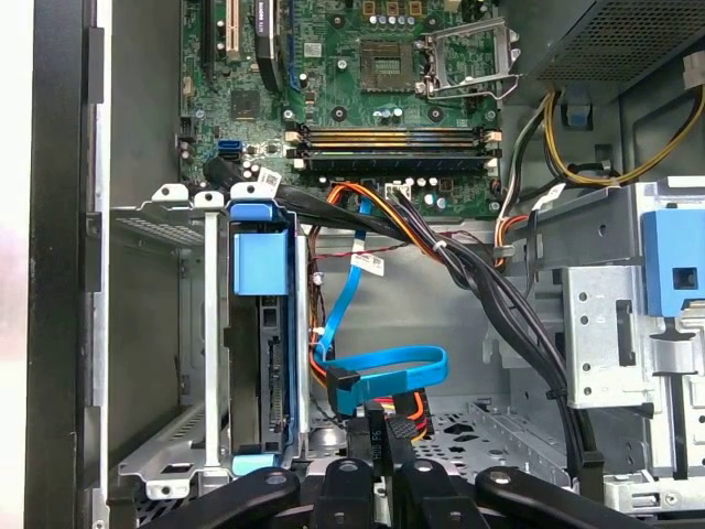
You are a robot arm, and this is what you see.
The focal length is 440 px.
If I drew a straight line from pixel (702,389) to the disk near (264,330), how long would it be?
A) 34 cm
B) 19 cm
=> B
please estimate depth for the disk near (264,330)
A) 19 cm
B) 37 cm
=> A
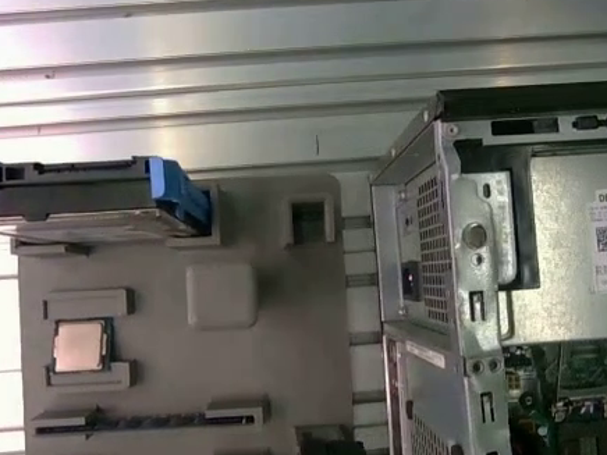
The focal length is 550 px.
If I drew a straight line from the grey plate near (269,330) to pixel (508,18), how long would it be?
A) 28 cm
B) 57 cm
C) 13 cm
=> A
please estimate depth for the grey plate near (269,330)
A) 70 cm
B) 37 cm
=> B
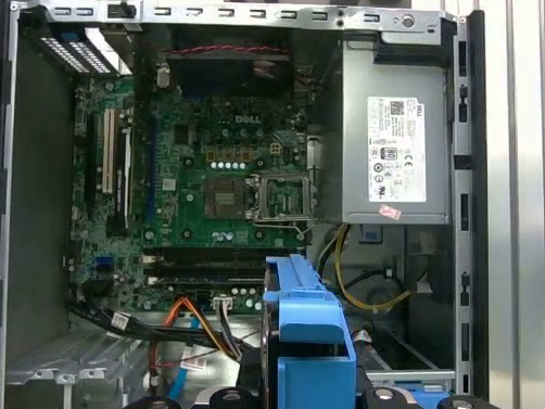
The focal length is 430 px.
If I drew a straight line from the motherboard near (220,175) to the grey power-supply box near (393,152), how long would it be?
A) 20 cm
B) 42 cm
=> A
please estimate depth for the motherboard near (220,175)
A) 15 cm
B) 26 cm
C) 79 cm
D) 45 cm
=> D
